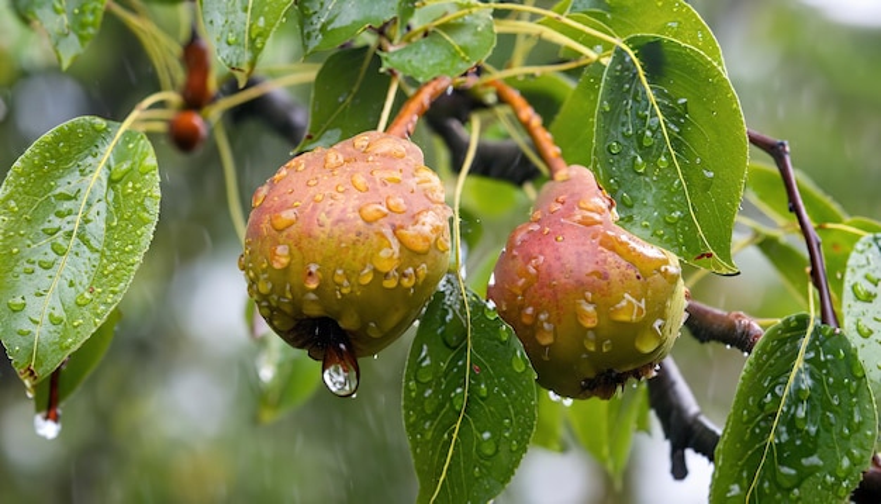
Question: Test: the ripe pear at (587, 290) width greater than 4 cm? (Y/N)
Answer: Y

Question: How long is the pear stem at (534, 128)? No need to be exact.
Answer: Roughly 3 cm.

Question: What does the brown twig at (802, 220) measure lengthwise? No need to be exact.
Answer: I'd put the brown twig at (802, 220) at 6 cm.

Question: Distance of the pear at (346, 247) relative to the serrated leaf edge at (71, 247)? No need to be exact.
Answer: The distance is about 8 cm.

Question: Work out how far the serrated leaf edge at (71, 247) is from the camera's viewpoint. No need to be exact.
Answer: Roughly 41 cm from the viewpoint.

